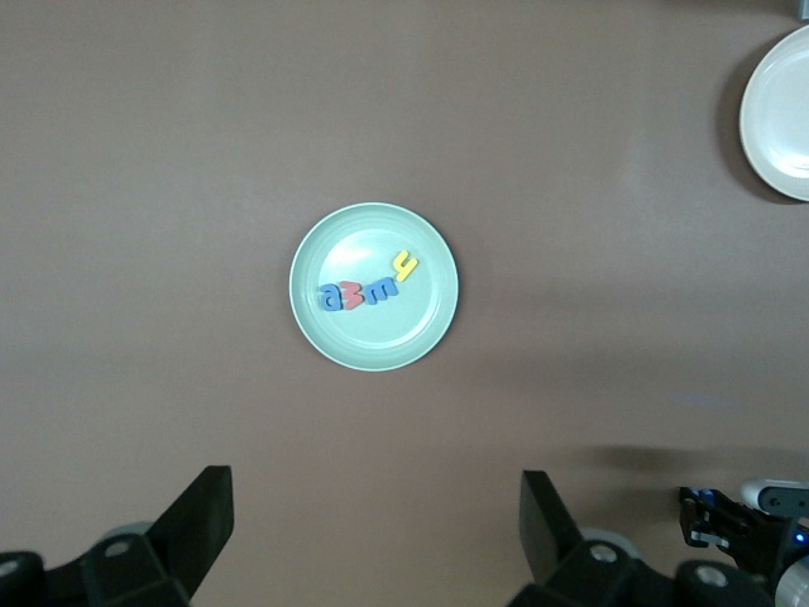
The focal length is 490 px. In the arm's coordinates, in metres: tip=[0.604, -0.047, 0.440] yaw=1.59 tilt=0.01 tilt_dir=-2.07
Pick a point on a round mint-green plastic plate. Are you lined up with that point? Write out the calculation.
Round mint-green plastic plate: at (402, 316)
Where the gripper would land: (405, 331)
Offset right in the picture ≈ -0.003 m
Offset up in the picture ≈ 0.017 m
Picture right, in the arm's axes = (cos(yaw), sin(yaw)) = (cos(1.59), sin(1.59)) = (-0.019, 1.000)
Picture up, in the arm's axes = (-sin(yaw), cos(yaw)) = (-1.000, -0.019)
Move = offset right × picture right + offset up × picture up = -0.003 × (-0.019, 1.000) + 0.017 × (-1.000, -0.019) = (-0.017, -0.003) m
Target = tip + move = (0.604, -0.047) + (-0.017, -0.003) = (0.587, -0.050) m
Length of the move = √((-0.017)² + (-0.003)²) = 0.017 m
Lined up (within 0.02 m)? 0.017 < 0.02, so yes
